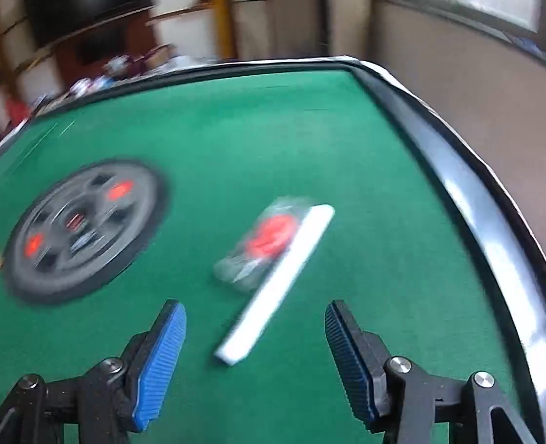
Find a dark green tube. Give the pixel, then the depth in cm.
This image doesn't seem to have a dark green tube in it.
